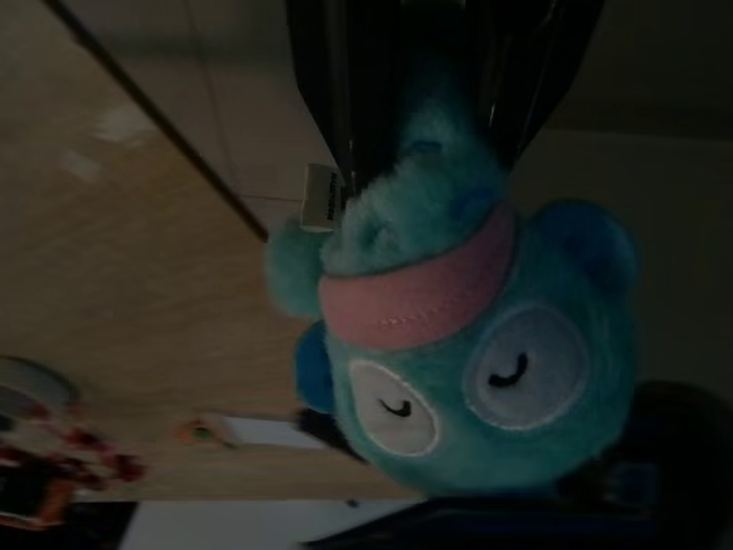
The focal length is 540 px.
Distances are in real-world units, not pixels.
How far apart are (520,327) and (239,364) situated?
357mm

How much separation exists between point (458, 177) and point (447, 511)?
0.07m

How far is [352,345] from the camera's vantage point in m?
0.09

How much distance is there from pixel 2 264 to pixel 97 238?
9.4 cm

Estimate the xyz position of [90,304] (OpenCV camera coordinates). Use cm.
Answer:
(-19.4, 2.1, 38.1)

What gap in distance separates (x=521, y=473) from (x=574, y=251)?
4.1 cm

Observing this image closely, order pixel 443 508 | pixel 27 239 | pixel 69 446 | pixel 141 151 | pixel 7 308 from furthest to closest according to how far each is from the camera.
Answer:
pixel 69 446 > pixel 7 308 > pixel 27 239 > pixel 141 151 > pixel 443 508

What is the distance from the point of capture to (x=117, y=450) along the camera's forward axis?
0.63 meters

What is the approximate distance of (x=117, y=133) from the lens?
252mm

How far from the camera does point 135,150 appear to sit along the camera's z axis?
25.8 centimetres

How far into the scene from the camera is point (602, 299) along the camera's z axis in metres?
0.09

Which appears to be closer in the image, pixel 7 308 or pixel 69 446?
pixel 7 308

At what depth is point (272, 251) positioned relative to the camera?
0.377 ft

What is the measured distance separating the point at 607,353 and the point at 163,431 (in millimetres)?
546

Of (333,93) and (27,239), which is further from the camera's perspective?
(27,239)

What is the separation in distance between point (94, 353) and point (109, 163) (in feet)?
0.76

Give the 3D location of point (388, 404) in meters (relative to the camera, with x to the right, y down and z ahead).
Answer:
(0.004, 0.021, 0.089)

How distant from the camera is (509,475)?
96 mm

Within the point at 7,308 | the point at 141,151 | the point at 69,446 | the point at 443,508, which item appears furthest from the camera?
the point at 69,446

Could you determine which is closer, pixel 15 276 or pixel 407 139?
pixel 407 139

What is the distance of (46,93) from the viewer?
0.24 metres

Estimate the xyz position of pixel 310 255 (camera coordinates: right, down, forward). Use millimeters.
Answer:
(-11, -4, 107)

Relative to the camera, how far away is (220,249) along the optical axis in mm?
307
